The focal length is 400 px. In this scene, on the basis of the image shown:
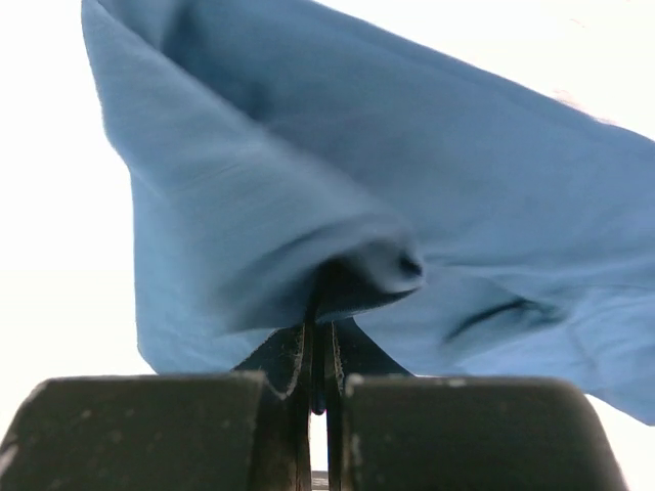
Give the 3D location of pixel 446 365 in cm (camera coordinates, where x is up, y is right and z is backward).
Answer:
(-9.0, 9.2, -30.2)

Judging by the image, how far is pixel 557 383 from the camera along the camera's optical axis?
34 mm

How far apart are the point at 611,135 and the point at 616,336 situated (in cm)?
18.1

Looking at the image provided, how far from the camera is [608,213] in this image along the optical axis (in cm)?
23.9

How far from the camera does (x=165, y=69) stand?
168 millimetres

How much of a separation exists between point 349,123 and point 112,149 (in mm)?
118

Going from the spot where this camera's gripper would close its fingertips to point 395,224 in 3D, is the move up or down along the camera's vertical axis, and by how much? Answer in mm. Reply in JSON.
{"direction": "up", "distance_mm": 33}

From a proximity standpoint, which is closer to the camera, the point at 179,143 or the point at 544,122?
the point at 179,143

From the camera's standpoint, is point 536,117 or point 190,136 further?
point 536,117

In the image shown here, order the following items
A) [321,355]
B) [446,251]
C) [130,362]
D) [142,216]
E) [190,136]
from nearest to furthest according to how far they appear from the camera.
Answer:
[321,355] < [190,136] < [142,216] < [446,251] < [130,362]

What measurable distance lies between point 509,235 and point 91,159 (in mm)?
233

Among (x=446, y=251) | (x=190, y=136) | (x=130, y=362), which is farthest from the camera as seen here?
(x=130, y=362)

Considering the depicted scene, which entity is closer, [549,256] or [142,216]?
[142,216]

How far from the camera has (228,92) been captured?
187 mm

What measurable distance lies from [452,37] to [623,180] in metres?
0.138

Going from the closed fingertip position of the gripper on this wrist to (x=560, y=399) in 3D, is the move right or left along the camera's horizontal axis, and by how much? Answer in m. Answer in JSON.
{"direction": "right", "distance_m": 0.021}

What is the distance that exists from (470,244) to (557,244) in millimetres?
58

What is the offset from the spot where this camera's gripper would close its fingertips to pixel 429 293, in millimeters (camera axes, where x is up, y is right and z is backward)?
(-11, 73, -124)

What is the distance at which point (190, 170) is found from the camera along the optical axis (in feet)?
0.569

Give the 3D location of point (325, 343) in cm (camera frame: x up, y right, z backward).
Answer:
(-2.3, 0.0, -9.6)

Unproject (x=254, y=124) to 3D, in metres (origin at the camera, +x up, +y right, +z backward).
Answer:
(0.059, -0.035, -0.194)

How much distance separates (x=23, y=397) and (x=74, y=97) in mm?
244

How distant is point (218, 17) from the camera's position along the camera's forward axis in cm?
17.0

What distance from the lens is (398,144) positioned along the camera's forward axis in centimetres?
21.0

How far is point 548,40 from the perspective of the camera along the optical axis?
18.8 cm

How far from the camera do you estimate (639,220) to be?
243 millimetres

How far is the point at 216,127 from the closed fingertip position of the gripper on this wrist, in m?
0.088
